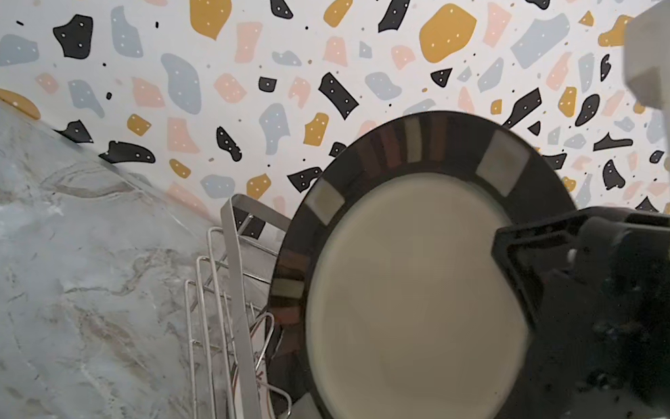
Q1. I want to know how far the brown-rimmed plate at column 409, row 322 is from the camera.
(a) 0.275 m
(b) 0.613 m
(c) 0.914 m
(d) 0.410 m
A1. a

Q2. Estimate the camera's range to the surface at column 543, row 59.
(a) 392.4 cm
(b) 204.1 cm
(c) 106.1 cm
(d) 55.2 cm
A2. d

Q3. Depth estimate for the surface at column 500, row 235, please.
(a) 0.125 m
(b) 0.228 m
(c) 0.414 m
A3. b

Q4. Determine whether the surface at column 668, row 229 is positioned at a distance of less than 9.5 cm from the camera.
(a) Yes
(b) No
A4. b

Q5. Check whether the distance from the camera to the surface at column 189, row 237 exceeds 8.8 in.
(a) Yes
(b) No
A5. a

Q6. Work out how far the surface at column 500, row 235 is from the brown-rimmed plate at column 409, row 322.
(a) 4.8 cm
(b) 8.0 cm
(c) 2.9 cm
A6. b

